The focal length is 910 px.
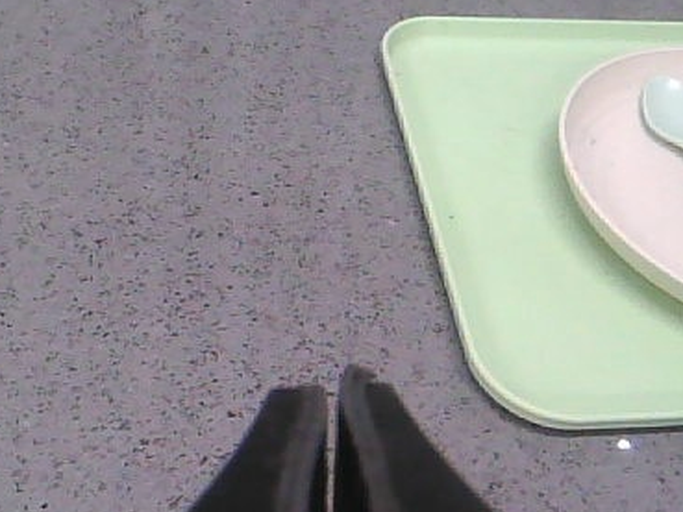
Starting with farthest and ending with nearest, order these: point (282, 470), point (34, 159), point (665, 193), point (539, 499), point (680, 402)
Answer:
point (665, 193) → point (34, 159) → point (680, 402) → point (539, 499) → point (282, 470)

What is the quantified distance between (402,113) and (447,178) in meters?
0.040

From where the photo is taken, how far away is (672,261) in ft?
1.316

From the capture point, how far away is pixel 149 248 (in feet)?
1.240

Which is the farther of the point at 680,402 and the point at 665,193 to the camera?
the point at 665,193

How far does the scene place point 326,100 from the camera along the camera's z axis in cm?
46.2

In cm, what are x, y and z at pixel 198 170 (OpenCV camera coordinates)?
(-6.5, -3.9, 41.5)

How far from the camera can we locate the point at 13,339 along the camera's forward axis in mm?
339

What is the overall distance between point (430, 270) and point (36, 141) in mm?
190

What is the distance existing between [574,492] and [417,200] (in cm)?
15.2

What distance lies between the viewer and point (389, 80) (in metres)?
0.463

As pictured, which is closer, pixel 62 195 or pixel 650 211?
pixel 62 195

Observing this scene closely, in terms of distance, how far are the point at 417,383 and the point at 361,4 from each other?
271 millimetres

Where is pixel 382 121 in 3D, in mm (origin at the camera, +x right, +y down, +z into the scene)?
(21, -68, 457)

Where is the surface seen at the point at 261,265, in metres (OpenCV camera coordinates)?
(-0.033, 0.004, 0.379)

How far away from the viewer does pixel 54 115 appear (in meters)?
0.429

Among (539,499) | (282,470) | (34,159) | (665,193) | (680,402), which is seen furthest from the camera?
(665,193)

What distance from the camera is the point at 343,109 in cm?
45.9

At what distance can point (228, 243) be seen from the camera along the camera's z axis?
1.264 feet

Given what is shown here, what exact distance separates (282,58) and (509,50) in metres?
0.130

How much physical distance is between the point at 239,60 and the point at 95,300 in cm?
17.8

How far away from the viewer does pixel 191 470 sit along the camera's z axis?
31.0 cm

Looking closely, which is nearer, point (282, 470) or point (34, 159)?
point (282, 470)
